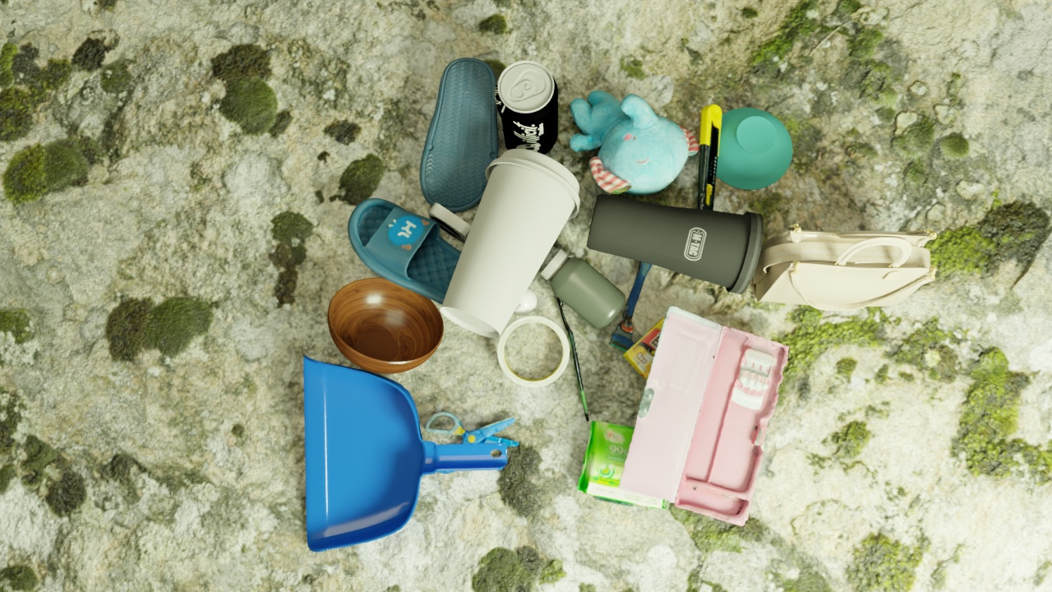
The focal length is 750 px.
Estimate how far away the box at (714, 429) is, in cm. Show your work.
Edges: (727, 326), (681, 508)
Physical span across the line of sight ≈ 23.1 cm
Apparent span = √((727 - 681)² + (508 - 326)²) = 188 px
Depth = focal length × physical span / apparent span = 750 × 23.1 / 188 = 92.2 cm
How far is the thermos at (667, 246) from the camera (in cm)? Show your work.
Edges: (591, 222), (759, 255)
Physical span across the line of sight ≈ 22.1 cm
Apparent span = √((759 - 591)² + (255 - 222)²) = 171 px
Depth = focal length × physical span / apparent span = 750 × 22.1 / 171 = 96.9 cm
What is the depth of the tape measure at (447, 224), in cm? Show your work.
Edges: (430, 208), (468, 234)
Physical span across the line of sight ≈ 6.2 cm
Apparent span = √((468 - 430)² + (234 - 208)²) = 46 px
Depth = focal length × physical span / apparent span = 750 × 6.2 / 46 = 101.1 cm
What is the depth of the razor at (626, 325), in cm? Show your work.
Edges: (643, 262), (621, 351)
Physical span across the line of sight ≈ 12.2 cm
Apparent span = √((643 - 621)² + (351 - 262)²) = 92 px
Depth = focal length × physical span / apparent span = 750 × 12.2 / 92 = 99.5 cm
